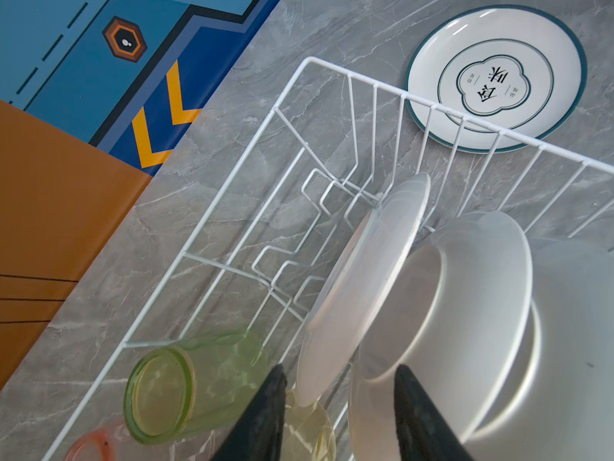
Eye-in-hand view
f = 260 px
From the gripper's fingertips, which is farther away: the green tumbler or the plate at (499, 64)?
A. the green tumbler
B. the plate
B
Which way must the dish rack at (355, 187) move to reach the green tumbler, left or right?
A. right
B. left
B
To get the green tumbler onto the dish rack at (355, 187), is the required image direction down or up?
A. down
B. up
B
